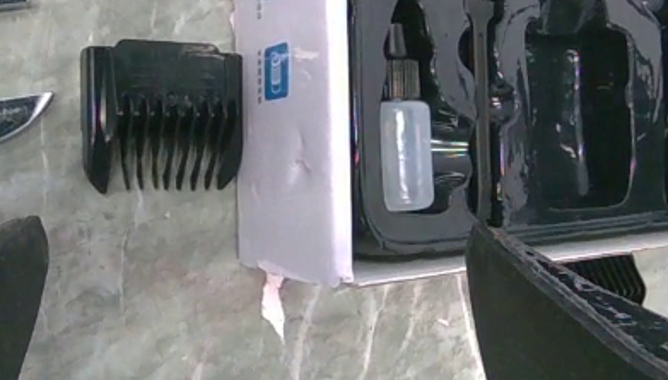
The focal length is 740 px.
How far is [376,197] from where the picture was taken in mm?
205

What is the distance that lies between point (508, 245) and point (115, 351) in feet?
0.45

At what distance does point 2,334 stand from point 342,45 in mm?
107

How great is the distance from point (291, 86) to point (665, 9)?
0.18 m

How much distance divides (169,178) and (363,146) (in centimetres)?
6.4

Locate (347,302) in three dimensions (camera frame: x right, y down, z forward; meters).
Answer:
(0.004, 0.040, 0.266)

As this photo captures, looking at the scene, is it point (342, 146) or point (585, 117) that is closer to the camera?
point (342, 146)

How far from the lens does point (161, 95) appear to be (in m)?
0.21

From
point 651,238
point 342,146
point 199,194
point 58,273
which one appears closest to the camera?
point 342,146

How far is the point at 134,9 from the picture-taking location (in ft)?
0.72

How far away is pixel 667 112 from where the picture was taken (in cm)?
30.4

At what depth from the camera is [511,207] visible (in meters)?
0.23

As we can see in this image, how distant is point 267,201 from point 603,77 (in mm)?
132

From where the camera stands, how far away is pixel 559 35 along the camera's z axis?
0.26m

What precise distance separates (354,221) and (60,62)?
0.10 meters

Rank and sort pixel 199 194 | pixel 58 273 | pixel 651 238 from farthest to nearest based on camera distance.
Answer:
pixel 651 238 > pixel 199 194 > pixel 58 273

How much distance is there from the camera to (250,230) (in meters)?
0.23

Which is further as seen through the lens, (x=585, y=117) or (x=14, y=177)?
(x=585, y=117)

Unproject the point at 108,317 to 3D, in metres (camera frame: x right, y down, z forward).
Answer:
(-0.068, 0.038, 0.220)

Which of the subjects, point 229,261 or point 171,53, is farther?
point 229,261

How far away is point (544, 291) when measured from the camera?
10.9cm

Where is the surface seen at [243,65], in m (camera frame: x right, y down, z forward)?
(-0.029, -0.039, 0.232)

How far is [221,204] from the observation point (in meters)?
0.24
